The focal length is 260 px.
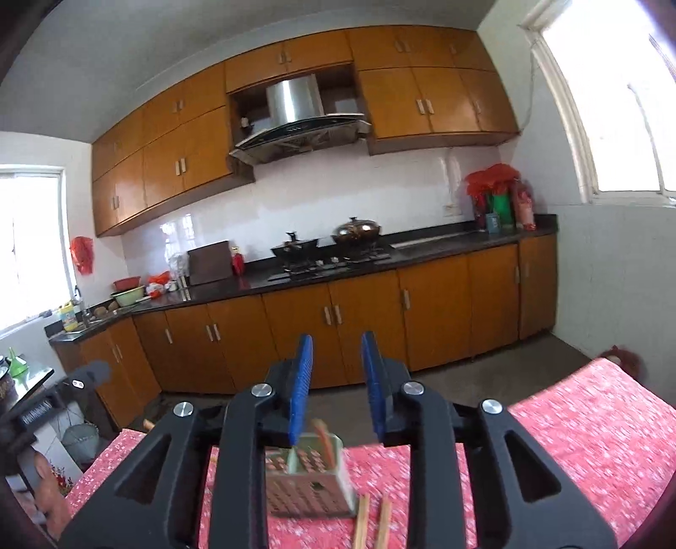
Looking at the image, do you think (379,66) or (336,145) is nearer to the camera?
(379,66)

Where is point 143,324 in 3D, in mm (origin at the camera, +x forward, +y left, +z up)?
(1528, 1452, -376)

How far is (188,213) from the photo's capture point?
1.947 meters

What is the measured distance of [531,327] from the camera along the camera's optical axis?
1.407 meters

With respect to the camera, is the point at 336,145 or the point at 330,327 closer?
the point at 330,327

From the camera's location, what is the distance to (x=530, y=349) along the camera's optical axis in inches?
54.02

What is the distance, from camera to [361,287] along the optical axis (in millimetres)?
1398

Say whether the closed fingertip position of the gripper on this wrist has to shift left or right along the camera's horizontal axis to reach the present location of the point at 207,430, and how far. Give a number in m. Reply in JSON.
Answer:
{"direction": "left", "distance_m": 0.041}

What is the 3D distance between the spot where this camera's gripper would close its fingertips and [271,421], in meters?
0.065

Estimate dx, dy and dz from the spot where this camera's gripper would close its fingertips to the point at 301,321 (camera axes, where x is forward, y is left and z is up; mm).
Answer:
(1317, 204, -227)

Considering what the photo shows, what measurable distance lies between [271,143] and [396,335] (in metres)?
1.382

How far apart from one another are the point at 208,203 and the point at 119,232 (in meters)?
1.099

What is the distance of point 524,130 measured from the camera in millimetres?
1291

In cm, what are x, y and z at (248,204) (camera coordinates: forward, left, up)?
(190.8, 69.7, 54.7)

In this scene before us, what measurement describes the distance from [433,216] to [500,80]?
1.299m

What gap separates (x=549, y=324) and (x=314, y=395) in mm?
1726

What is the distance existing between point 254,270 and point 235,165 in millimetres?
804

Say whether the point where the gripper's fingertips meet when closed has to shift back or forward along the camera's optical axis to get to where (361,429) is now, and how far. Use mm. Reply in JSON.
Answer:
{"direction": "forward", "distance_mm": 1049}

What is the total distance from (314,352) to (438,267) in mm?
858

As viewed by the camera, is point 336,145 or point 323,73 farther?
point 336,145

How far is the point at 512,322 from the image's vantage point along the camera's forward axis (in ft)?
4.609

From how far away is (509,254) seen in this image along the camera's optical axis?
4.328 ft

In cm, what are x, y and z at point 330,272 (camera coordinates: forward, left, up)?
(141.2, 4.0, 1.1)

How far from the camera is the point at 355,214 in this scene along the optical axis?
1890 mm

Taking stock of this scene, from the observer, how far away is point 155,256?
203.5 centimetres
